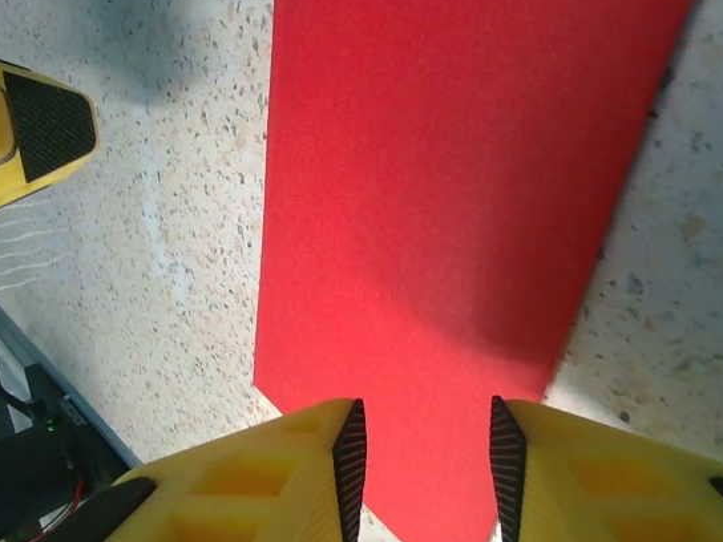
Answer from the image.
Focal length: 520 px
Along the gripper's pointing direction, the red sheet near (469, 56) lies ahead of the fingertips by 3.3 cm.
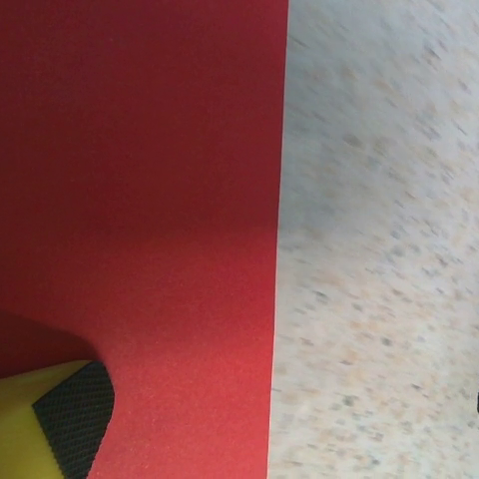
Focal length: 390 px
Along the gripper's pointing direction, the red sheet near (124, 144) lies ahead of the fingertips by 1.8 cm.
